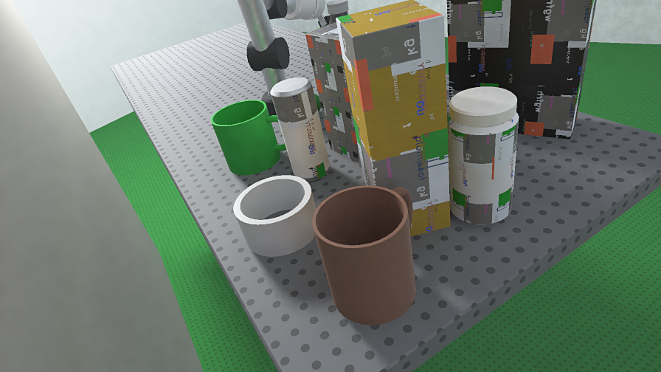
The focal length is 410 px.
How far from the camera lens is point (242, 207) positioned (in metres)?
0.480

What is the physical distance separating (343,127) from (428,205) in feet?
0.643

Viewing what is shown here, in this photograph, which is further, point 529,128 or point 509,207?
point 529,128

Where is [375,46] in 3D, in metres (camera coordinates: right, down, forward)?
(0.035, -0.111, 0.328)

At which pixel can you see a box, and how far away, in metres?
(400, 104), 0.359 metres

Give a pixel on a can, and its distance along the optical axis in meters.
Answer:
[301, 128], 0.519 meters

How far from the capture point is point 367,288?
1.111 ft

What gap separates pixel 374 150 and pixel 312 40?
0.225 meters

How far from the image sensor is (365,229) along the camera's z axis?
15.91 inches

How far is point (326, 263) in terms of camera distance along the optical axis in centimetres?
34.7

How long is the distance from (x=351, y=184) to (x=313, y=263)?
144 mm

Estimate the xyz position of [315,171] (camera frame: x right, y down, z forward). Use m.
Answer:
(-0.020, -0.019, 0.558)

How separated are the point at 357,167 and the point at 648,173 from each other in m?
0.338

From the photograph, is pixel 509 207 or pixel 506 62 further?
pixel 506 62

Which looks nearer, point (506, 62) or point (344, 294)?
point (344, 294)

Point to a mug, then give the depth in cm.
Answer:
(248, 137), 58.5 cm

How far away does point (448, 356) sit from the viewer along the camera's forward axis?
112.9 cm

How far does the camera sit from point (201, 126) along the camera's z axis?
804mm

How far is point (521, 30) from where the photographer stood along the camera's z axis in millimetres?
494

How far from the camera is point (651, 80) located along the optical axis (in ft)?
6.979
